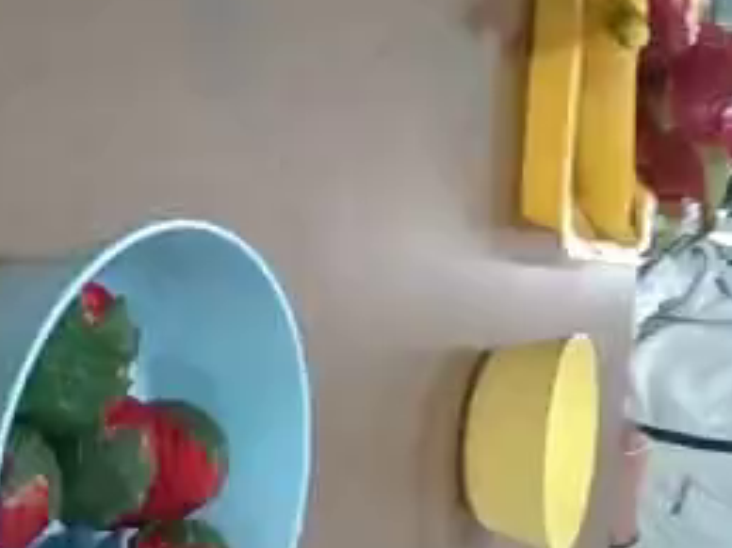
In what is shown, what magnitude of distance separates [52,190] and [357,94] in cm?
17.8

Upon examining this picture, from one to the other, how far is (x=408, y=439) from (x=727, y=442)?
1213 mm

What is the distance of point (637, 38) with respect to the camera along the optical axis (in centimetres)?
55.7

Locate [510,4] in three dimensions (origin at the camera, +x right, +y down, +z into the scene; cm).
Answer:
(7.4, -13.8, 58.9)

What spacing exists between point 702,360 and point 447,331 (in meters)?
1.163

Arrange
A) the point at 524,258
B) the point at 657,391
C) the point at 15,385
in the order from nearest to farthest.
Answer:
the point at 15,385 → the point at 524,258 → the point at 657,391

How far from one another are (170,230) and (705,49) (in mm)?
562

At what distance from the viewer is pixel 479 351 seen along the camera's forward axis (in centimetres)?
57.5

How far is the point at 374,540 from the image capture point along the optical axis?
1.512ft

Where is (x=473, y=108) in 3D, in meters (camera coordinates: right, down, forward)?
(0.052, -0.079, 0.547)

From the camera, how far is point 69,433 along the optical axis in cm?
22.3

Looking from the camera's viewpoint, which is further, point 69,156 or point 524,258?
point 524,258

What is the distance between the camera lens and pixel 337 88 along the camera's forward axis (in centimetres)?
40.5

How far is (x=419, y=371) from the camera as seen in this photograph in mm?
497

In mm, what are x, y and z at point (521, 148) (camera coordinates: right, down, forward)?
(86, -68, 622)

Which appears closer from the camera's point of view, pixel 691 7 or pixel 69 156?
pixel 69 156

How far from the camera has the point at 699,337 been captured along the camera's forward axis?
1610mm

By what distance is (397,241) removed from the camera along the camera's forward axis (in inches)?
18.25

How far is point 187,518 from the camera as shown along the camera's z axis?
0.859 ft

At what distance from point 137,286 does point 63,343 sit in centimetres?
4.9

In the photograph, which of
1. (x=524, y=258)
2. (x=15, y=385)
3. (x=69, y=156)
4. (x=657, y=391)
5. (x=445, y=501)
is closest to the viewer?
(x=15, y=385)

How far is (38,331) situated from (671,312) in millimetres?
1517
